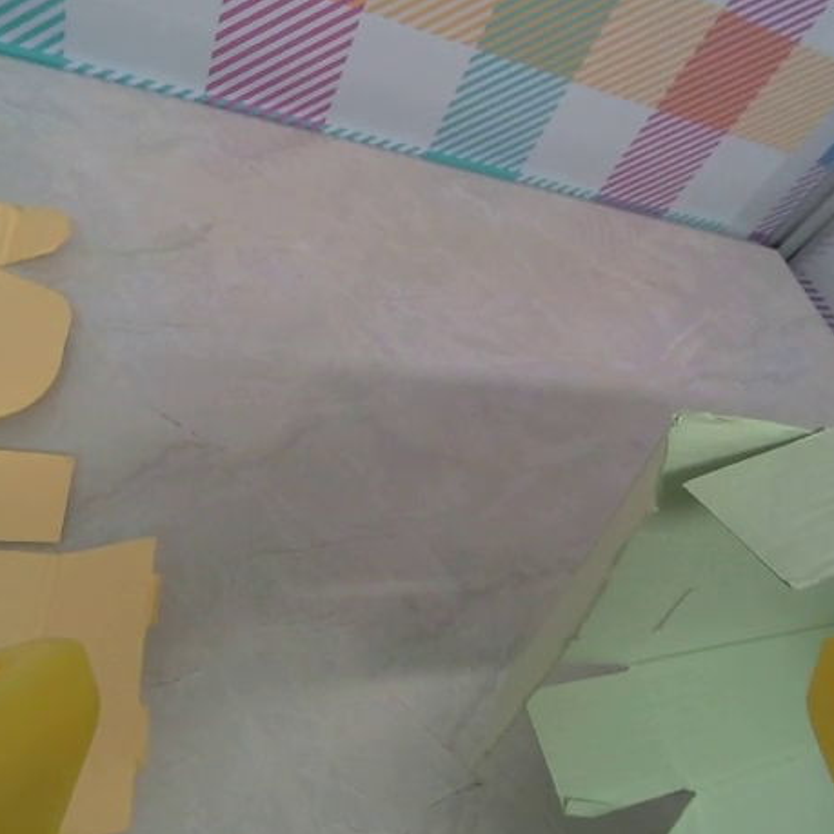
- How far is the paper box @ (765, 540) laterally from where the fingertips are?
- 0.065 m to the right
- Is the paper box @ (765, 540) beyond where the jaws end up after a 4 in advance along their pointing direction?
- no
